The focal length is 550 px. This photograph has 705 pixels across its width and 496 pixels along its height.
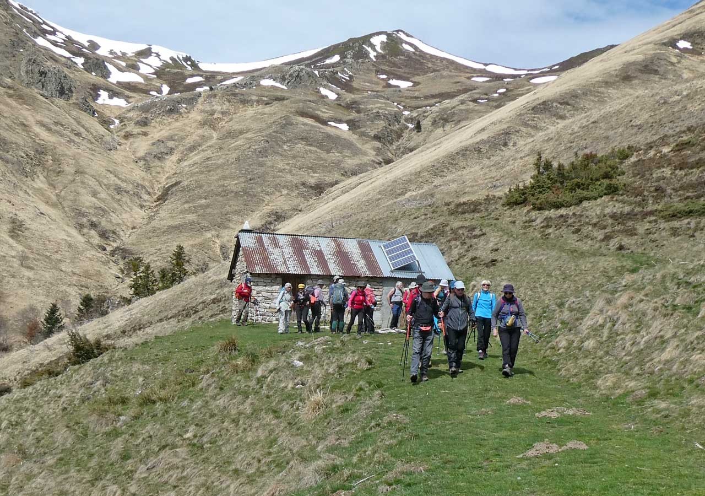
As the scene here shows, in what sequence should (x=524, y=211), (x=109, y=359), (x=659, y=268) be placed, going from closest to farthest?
(x=659, y=268) < (x=109, y=359) < (x=524, y=211)

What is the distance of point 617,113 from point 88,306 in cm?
5403

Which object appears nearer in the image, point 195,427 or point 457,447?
point 457,447

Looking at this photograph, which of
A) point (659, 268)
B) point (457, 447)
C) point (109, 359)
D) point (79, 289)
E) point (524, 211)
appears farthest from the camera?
point (79, 289)

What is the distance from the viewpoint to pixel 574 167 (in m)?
38.5

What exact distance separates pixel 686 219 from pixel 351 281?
1624 centimetres

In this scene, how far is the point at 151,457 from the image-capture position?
15414 mm

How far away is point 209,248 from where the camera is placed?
75.2 meters

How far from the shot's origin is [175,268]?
6397 cm

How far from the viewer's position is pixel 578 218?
31.8 metres

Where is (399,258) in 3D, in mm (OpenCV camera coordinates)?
(2518, 581, 29875)

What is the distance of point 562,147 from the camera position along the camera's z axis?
47594 mm

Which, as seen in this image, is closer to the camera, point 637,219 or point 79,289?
point 637,219

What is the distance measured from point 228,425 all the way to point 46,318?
145 ft

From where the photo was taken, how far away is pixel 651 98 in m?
47.6

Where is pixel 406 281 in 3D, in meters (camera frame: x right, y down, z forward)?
(2.92, 1.79, 29.70)

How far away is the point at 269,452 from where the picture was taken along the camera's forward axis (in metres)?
13.6

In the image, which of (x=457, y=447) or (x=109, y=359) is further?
(x=109, y=359)

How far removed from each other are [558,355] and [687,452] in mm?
7821

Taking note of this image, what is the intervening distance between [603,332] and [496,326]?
4.00 metres

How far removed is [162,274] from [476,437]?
54.5 metres

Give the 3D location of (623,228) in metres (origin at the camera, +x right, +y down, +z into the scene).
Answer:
(13.60, -0.95, 27.67)

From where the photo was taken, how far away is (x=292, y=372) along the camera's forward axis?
1775 centimetres
